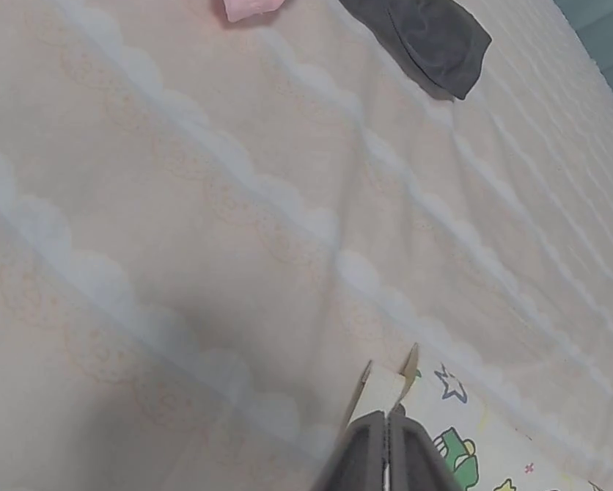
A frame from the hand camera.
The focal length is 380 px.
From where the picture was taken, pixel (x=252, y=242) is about 0.164 meters away.
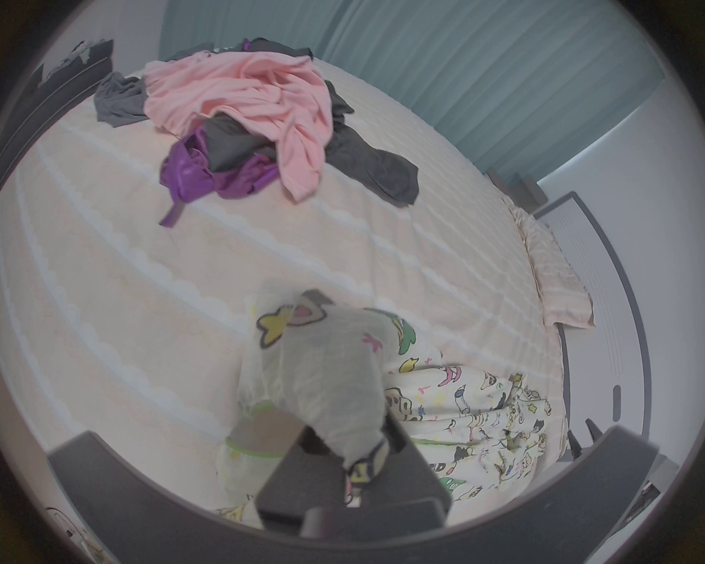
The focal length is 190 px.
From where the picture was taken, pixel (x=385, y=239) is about 0.237 meters away.
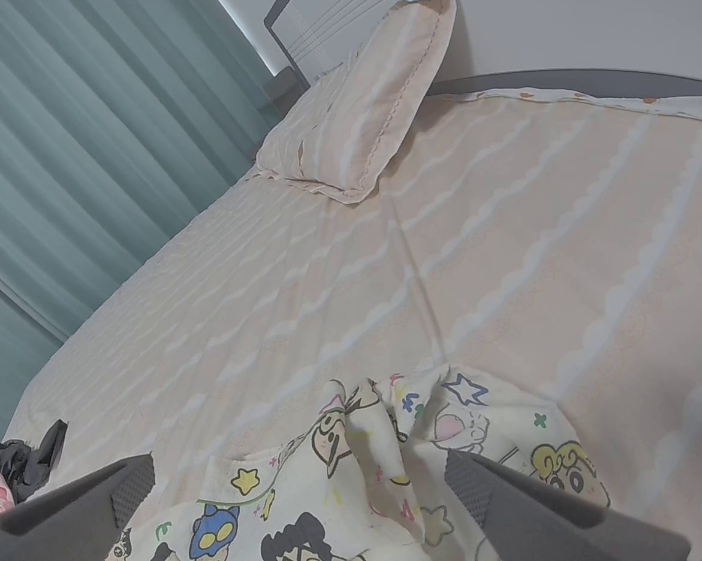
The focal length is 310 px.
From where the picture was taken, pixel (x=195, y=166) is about 1.334 meters away.
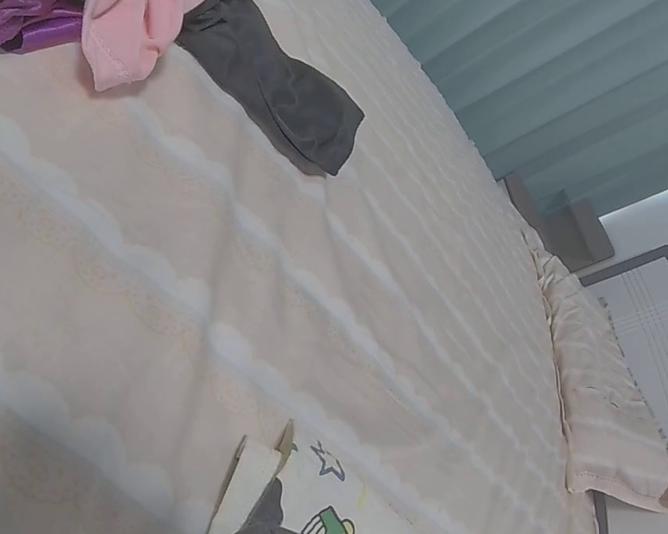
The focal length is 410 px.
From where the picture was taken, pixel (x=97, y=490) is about 0.111 meters away.
